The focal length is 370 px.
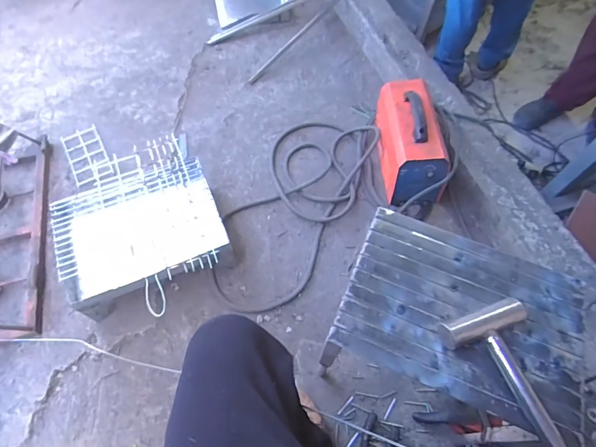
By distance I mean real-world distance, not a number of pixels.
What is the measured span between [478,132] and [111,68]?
4.490 feet

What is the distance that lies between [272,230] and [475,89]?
1.305 m

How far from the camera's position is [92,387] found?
0.865 m

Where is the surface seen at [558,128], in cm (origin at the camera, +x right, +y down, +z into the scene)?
(115.5, -42.1, 165.3)

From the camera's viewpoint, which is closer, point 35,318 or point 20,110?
point 35,318

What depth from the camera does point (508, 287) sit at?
22.88 inches

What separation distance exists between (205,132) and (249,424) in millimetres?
1045

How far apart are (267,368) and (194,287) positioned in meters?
0.549

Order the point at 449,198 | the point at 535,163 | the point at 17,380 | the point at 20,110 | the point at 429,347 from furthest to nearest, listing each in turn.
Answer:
the point at 535,163 → the point at 20,110 → the point at 449,198 → the point at 17,380 → the point at 429,347

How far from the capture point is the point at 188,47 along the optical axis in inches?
58.66

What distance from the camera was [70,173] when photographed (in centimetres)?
118.5

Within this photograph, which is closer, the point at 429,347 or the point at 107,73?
the point at 429,347

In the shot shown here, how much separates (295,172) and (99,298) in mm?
655

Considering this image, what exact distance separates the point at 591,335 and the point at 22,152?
1.677m

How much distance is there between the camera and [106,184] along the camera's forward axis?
38.41 inches

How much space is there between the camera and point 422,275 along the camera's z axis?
23.27 inches

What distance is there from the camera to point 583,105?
162.1 cm

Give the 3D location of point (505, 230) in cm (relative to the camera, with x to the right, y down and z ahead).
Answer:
(55.9, 1.9, 100.1)

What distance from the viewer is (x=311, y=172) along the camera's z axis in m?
1.174

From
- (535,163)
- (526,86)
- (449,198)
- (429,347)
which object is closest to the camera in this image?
(429,347)

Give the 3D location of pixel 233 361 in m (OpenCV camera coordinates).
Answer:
(-0.082, 0.176, 0.466)

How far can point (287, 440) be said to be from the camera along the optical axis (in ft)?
1.452

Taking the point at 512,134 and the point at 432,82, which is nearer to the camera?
the point at 432,82
